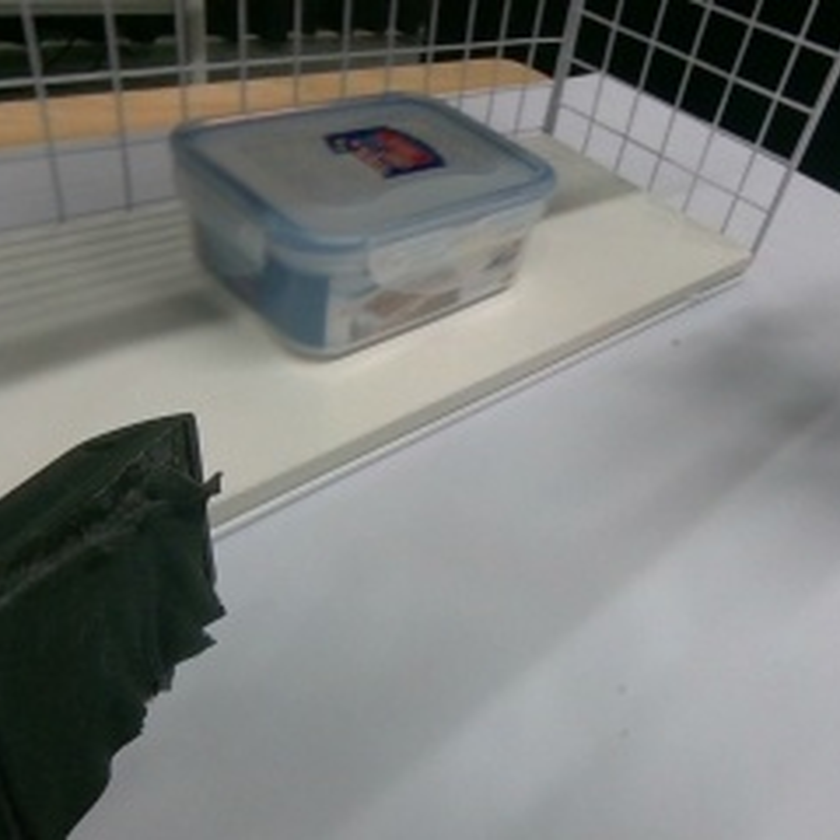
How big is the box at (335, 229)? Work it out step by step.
Actual size ≈ 12.7 cm
Edges: (196, 249), (546, 199)
Size in the image = √((546 − 196)² + (249 − 199)²) = 354 px
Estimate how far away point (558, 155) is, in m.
0.440
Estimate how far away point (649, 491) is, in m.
0.268
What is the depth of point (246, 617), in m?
0.199
